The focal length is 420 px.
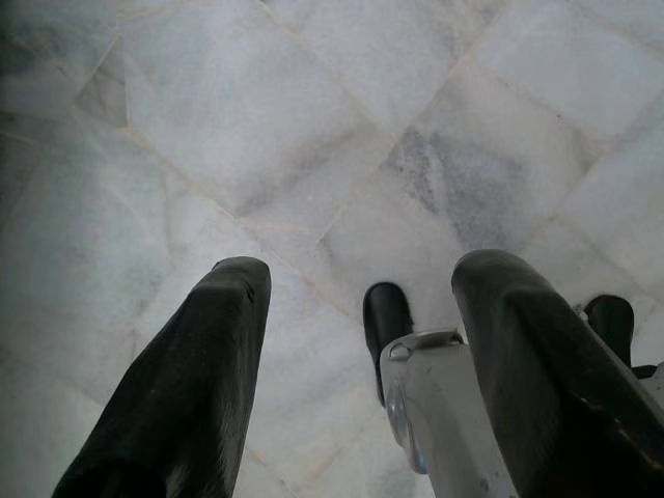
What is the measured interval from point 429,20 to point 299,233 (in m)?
0.381

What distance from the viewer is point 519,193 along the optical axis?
634 millimetres

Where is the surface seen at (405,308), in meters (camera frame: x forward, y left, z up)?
(0.636, -0.108, -0.096)

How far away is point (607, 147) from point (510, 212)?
6.71 inches

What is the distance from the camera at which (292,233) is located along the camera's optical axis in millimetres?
661

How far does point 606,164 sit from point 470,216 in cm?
21.5

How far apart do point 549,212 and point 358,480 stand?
51.4 centimetres

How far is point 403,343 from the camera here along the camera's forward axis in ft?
1.343

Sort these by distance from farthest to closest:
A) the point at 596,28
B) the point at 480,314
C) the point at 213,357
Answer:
the point at 596,28, the point at 480,314, the point at 213,357

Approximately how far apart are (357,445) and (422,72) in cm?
59.1

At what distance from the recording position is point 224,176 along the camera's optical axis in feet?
2.187

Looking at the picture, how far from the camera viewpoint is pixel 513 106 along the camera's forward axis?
632 mm

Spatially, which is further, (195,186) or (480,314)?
(195,186)

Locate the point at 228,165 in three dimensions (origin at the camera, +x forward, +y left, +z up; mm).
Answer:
(665, 166, 126)

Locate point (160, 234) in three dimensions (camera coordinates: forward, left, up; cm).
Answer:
(68.1, 28.2, 1.6)

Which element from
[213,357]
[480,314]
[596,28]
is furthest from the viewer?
[596,28]

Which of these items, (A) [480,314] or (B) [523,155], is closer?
(A) [480,314]

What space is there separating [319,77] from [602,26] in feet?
1.405

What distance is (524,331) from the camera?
0.068 m

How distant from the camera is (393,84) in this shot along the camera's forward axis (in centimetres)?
64.4

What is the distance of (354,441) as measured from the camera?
66.3 cm

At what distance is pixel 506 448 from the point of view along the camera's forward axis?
76 mm
